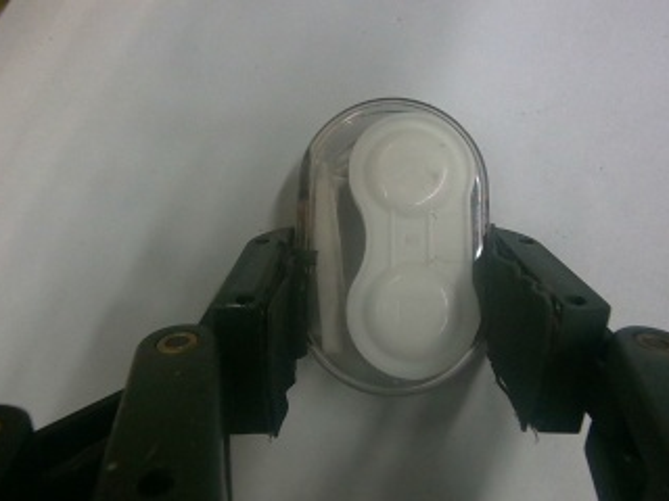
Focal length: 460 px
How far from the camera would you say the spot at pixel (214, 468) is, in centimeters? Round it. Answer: I'd say 5 centimeters.
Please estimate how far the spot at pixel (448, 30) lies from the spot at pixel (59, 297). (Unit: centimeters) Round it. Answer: Roughly 13 centimeters in a straight line.
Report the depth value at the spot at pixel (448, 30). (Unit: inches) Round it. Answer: Roughly 5 inches.
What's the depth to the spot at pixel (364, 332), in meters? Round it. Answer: The spot at pixel (364, 332) sits about 0.08 meters away.
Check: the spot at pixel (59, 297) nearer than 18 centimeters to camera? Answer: yes
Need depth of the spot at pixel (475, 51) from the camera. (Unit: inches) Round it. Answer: The camera is 5 inches from the spot at pixel (475, 51).
